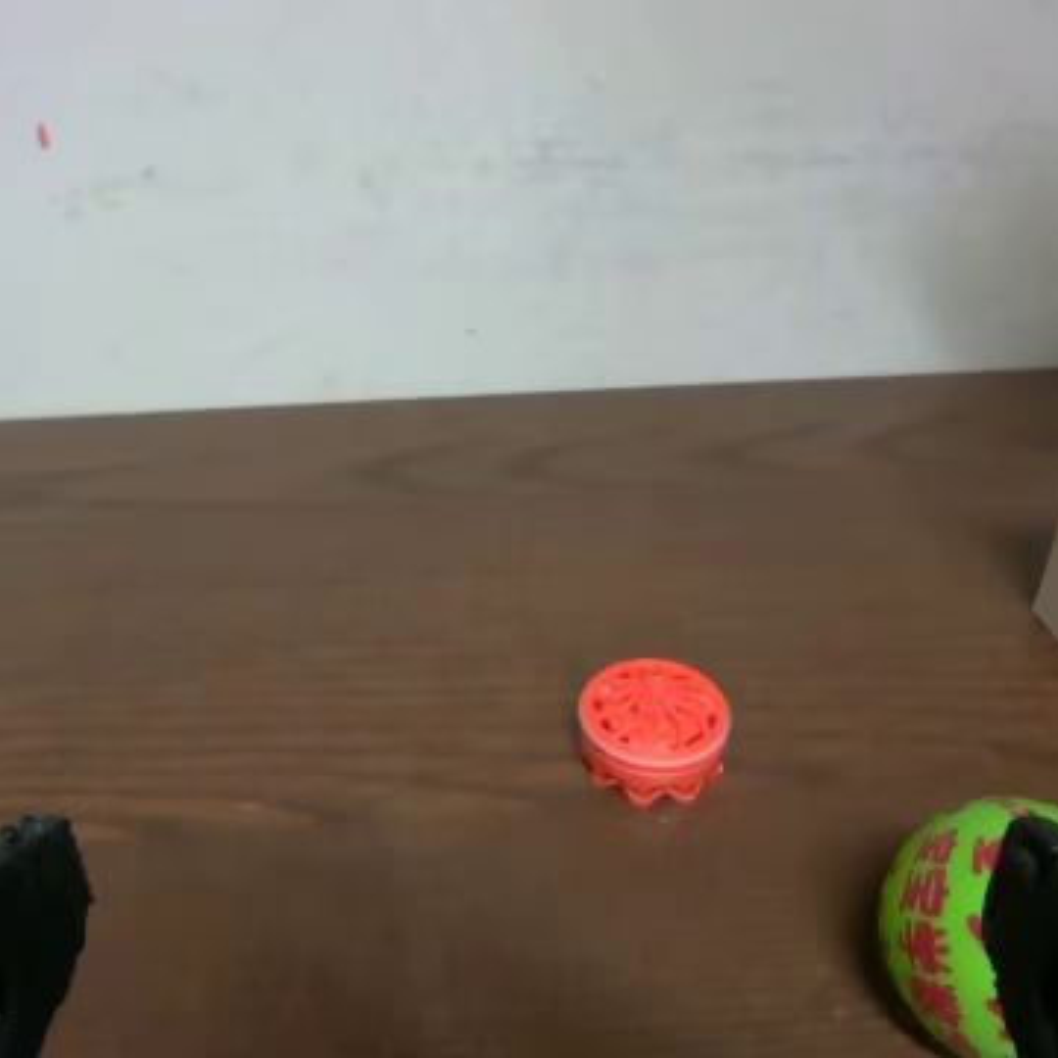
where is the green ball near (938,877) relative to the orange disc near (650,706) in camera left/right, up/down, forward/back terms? right 5.7 centimeters, down 2.3 centimeters, back 10.1 centimeters
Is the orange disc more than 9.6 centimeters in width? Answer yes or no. no
